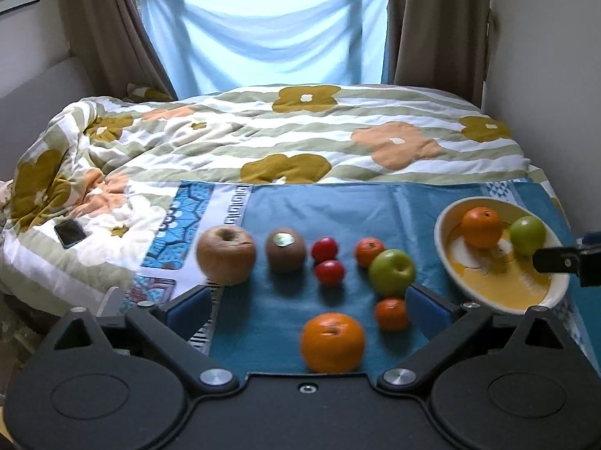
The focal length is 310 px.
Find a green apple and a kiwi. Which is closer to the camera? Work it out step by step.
Green apple: pixel (392, 271), depth ≈ 31.0 cm
Kiwi: pixel (285, 249), depth ≈ 35.3 cm
Comparison: 31.0 < 35.3
Closer: green apple
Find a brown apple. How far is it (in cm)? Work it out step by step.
Location: (227, 254)
Edges: (221, 225), (230, 286)
Span in pixels = √((230 - 221)² + (286 - 225)²) = 62 px
Actual span ≈ 7.0 cm
Depth = focal length · actual span / span in pixels = 310 · 7.0 / 62 = 35.0 cm
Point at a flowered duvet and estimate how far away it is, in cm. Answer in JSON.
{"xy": [297, 128], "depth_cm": 103.8}
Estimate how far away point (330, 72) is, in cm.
155.5
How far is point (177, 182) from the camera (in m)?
0.875
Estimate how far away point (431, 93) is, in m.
1.256
